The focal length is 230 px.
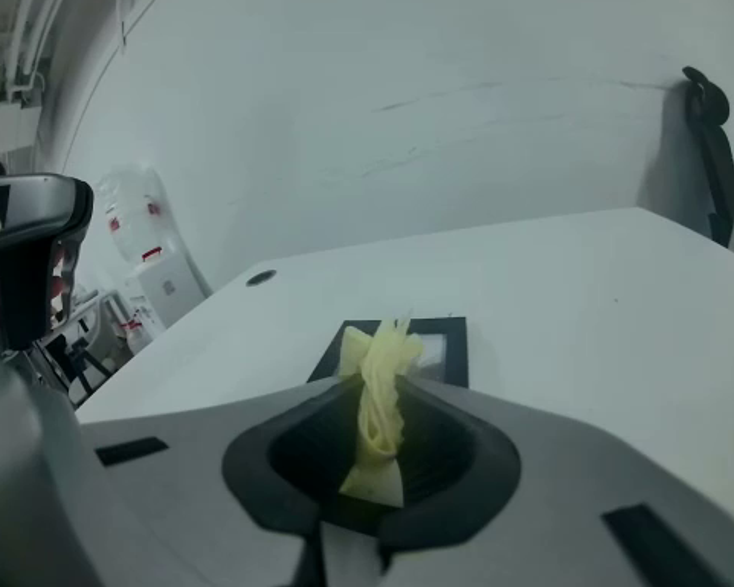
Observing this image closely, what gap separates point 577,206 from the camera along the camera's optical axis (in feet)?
1.60

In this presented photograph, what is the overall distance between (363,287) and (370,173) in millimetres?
452

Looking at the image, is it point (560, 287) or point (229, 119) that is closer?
point (560, 287)

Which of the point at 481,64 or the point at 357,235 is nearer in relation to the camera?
the point at 481,64

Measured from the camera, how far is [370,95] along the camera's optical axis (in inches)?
19.26

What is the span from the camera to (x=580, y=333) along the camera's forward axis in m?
0.14

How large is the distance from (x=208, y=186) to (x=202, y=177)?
5.0 centimetres

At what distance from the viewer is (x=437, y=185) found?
58.1 centimetres

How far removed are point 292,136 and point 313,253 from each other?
1.382 feet

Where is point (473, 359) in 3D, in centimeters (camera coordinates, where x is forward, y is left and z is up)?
(16.8, -8.2, -5.3)

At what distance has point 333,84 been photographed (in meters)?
0.49

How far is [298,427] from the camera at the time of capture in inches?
2.84

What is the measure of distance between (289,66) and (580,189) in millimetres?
946

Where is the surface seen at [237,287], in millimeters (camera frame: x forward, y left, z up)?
(456, 272, 7)

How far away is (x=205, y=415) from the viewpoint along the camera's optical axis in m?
0.07

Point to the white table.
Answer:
(615,311)

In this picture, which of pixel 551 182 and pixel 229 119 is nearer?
pixel 551 182

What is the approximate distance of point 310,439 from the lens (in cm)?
7.7
